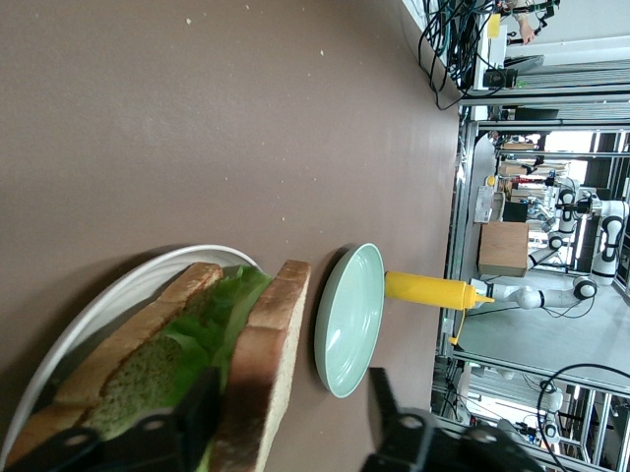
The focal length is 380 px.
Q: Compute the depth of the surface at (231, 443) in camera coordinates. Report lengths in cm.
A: approx. 13.5 centimeters
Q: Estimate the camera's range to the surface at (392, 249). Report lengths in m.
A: approx. 0.712 meters
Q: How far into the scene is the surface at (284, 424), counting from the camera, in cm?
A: approx. 40.6 centimeters
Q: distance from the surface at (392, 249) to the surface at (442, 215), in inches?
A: approx. 22.8 inches
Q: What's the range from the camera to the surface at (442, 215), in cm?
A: approx. 122.0 centimeters
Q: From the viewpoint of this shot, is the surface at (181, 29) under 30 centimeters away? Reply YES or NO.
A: YES
